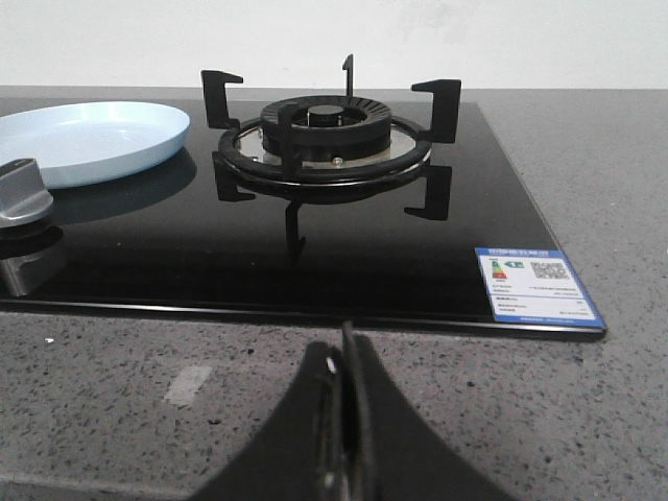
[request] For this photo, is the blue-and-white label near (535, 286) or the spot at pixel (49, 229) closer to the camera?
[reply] the blue-and-white label near (535, 286)
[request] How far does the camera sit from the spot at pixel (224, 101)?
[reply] roughly 44.9 cm
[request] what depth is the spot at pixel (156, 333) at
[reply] roughly 23.5 cm
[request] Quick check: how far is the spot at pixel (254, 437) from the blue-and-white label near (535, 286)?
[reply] roughly 21.2 cm
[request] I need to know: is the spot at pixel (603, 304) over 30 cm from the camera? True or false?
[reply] false
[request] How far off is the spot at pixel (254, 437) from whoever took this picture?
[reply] roughly 7.2 cm
